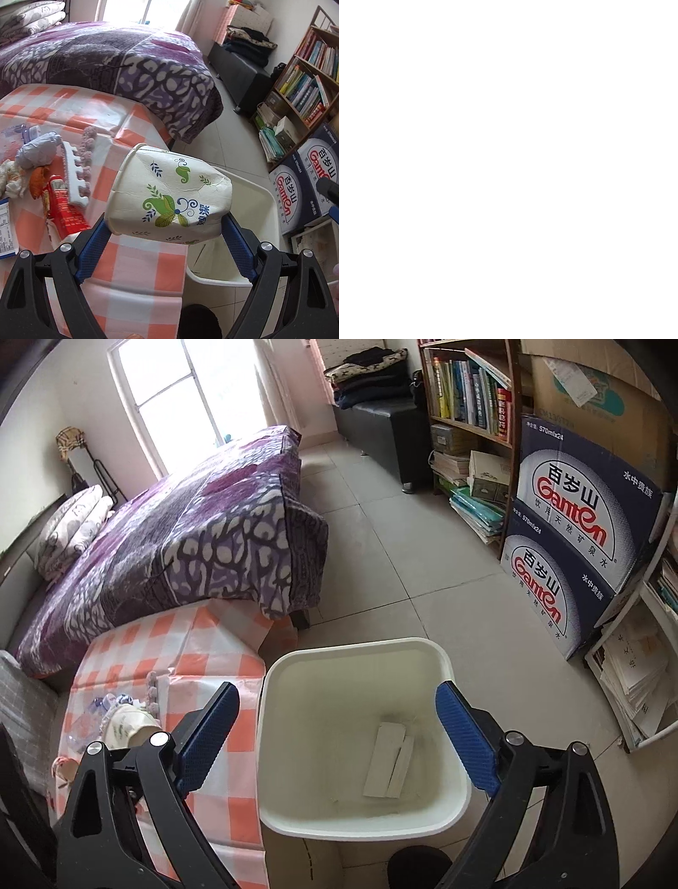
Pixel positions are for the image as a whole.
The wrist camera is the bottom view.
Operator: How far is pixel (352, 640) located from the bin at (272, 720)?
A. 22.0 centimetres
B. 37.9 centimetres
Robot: B.
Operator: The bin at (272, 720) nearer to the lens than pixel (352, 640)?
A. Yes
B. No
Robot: A.
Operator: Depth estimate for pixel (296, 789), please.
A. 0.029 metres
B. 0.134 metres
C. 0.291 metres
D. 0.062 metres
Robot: C.
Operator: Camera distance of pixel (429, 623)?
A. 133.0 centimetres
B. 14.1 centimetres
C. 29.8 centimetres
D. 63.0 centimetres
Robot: D.
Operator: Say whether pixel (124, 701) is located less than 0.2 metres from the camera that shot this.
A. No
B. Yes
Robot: A.
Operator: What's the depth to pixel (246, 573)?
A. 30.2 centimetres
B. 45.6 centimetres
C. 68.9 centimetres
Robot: B.
